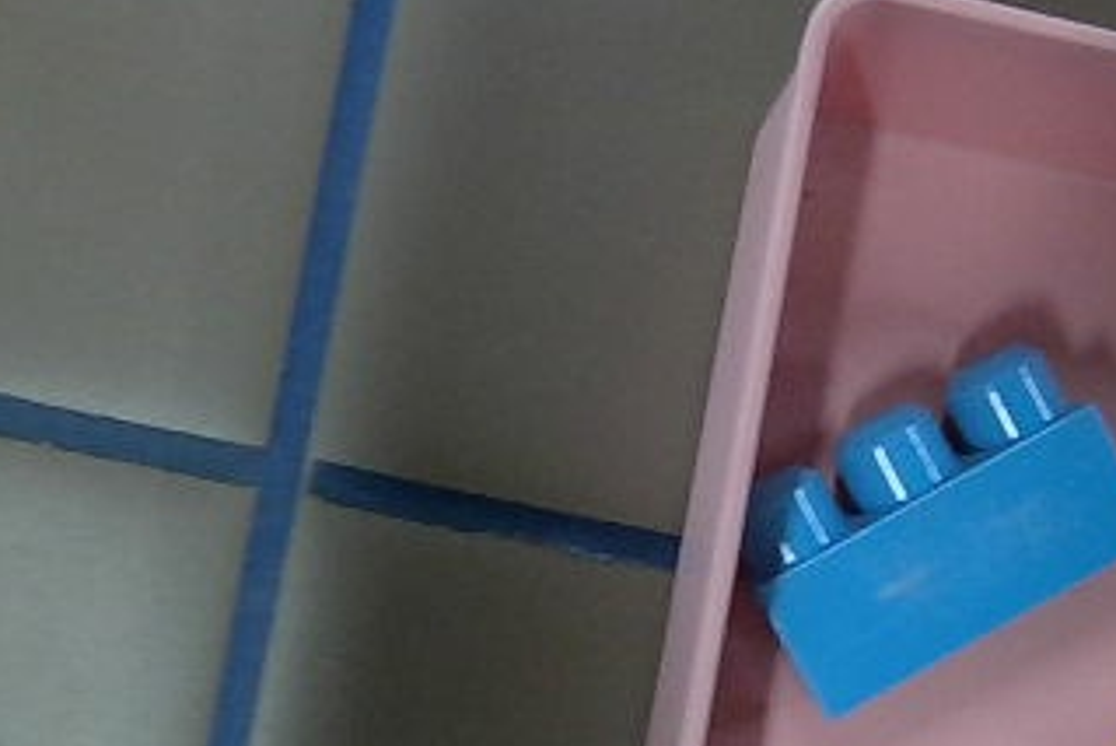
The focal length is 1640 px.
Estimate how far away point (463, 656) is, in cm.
42.7
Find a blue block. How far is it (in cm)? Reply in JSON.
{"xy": [970, 530], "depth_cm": 40.5}
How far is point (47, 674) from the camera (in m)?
0.410
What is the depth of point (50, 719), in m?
0.412
